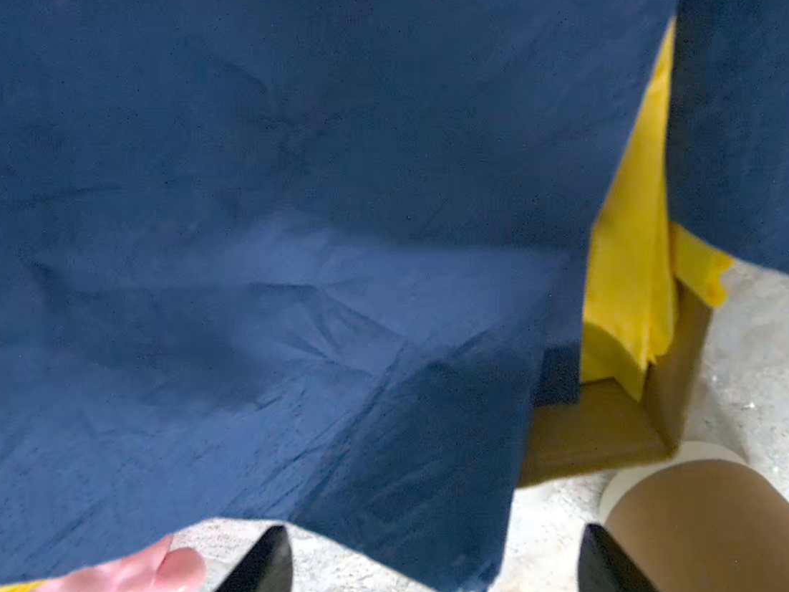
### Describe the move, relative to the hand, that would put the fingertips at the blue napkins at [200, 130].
Estimate: 0.042 m to the left, 0.070 m up and 0.030 m forward.

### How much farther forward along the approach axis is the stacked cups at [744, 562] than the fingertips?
About 0.021 m.

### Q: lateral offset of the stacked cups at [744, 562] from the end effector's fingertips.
0.086 m to the right.

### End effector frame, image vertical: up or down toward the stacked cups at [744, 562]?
Camera frame says down.

